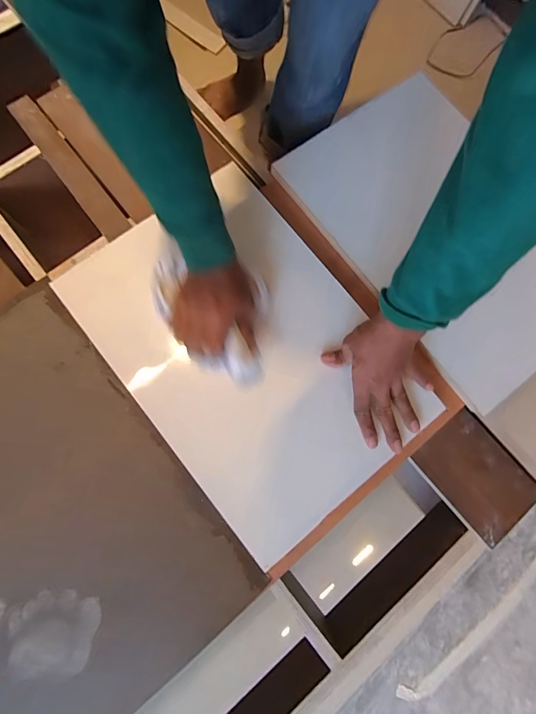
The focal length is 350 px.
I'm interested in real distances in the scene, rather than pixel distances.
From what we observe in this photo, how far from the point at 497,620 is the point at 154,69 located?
1108mm

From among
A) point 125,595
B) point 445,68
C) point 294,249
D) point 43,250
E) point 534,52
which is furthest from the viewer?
point 445,68

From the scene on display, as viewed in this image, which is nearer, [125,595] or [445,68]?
[125,595]

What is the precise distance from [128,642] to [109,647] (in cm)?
2.3

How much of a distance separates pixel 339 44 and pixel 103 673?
0.85 meters

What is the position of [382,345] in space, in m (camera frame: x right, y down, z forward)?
(0.135, -0.014, 0.416)

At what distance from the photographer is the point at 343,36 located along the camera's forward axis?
1.514 ft

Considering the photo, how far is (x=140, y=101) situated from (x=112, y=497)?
0.46 metres

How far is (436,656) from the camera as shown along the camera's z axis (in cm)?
74.3

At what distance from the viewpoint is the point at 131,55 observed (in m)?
0.28

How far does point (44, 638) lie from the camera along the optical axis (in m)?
0.43

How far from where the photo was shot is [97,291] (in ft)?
1.66

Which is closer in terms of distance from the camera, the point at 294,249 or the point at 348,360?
the point at 348,360

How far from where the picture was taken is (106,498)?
1.579 ft

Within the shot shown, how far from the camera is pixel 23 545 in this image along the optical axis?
1.490ft

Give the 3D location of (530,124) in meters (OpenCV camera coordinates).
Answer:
(0.151, -0.133, 0.201)

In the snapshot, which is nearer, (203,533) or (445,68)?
(203,533)

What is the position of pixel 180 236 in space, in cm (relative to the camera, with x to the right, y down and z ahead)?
(-10.9, -15.0, 43.5)

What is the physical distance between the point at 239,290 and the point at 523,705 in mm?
1011

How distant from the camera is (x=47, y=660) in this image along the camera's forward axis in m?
0.43

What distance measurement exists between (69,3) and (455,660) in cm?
114.7

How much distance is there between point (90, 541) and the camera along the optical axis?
465mm

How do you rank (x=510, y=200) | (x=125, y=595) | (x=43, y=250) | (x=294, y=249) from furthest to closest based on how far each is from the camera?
(x=43, y=250)
(x=294, y=249)
(x=125, y=595)
(x=510, y=200)
